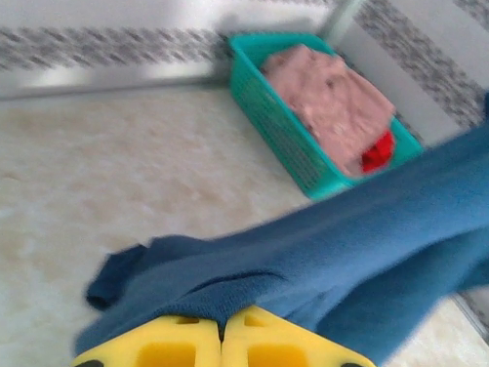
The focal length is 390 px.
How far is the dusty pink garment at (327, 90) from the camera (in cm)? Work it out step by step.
Real span ~ 24.4 cm
Edge pixels: (292, 48), (372, 144)
Span in the image = sqrt((372 - 292)**2 + (144 - 48)**2) = 125 px
Depth = focal length * real span / span in the image = 390 * 24.4 / 125 = 76.1 cm
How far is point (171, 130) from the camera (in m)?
0.65
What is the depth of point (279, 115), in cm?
64.7
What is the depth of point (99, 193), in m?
0.52
